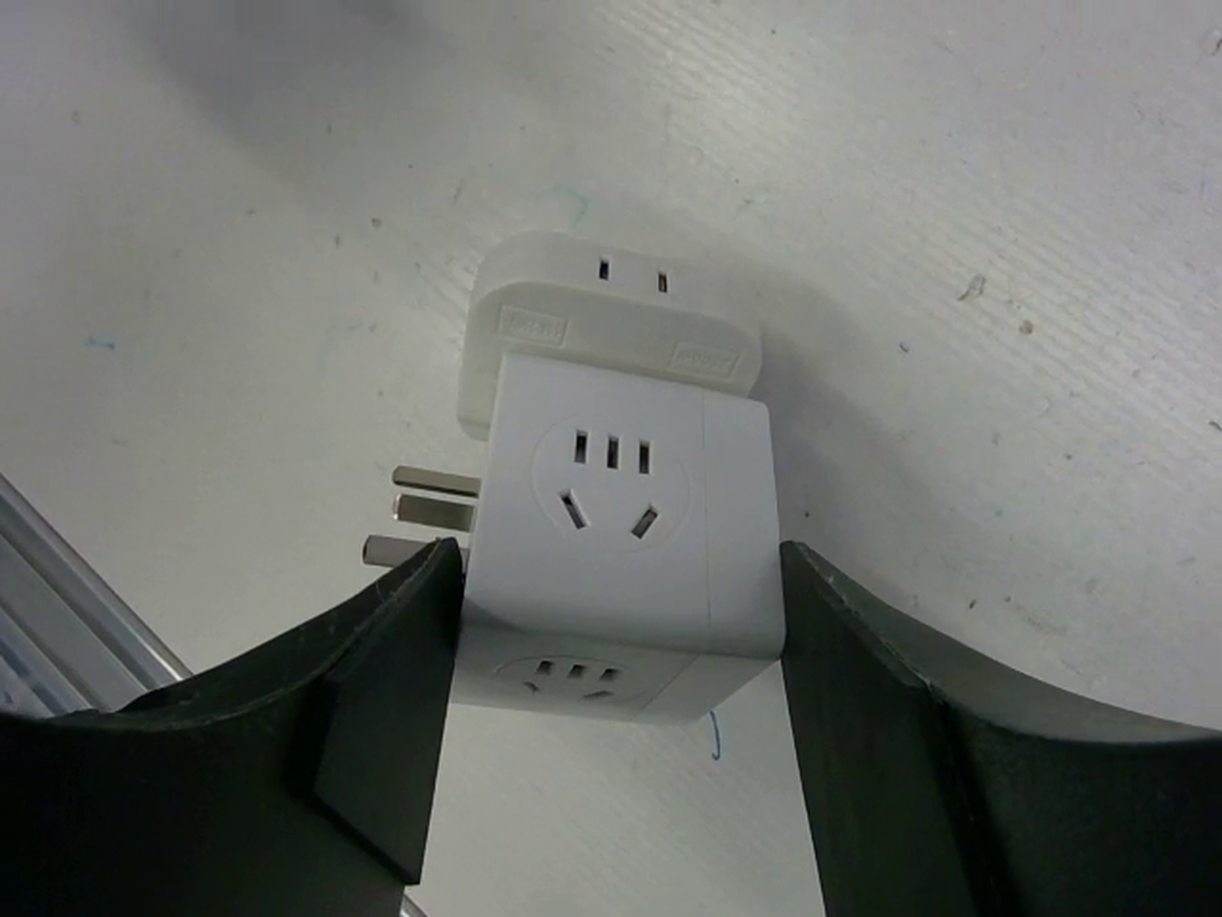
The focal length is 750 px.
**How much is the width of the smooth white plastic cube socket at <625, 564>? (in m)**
0.055 m

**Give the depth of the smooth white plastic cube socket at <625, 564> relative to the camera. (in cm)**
13.1 cm

